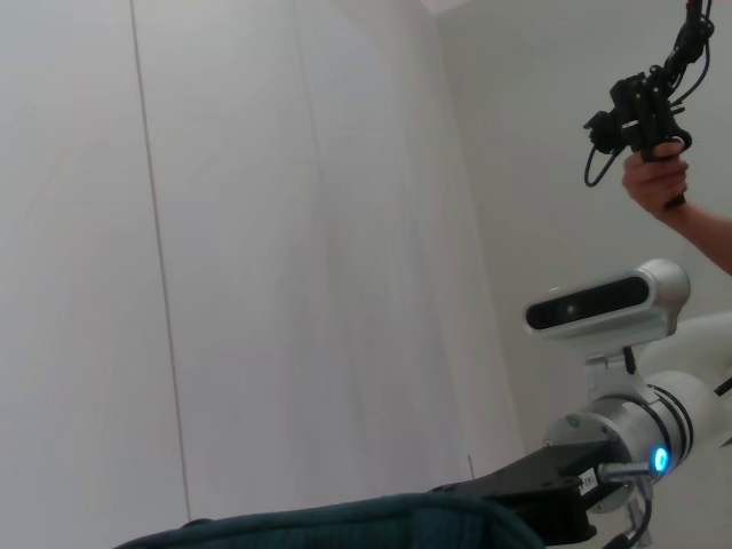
Q: Would you say the surface at (522, 112) or the surface at (244, 372) is farther from the camera? Tell me briefly.
A: The surface at (522, 112) is the farther one.
Q: I wonder if the surface at (486, 103) is further away from the camera than the surface at (487, 411). True or false?
A: True.
Q: How much distance separates the camera from the surface at (526, 48)? Tell me briefly.
A: Around 1.67 m.
